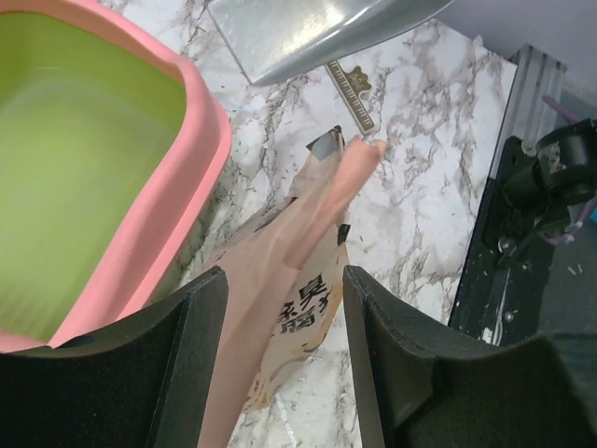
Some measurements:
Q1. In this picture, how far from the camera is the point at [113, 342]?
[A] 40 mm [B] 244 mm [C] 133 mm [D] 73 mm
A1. D

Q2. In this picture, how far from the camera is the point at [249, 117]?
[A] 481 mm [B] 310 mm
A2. A

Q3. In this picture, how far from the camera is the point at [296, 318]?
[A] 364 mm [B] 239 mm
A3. B

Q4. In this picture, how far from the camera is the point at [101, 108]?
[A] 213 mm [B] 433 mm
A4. B

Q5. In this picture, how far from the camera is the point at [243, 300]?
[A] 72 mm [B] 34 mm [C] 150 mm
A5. C

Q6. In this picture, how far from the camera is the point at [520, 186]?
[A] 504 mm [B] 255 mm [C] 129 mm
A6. A

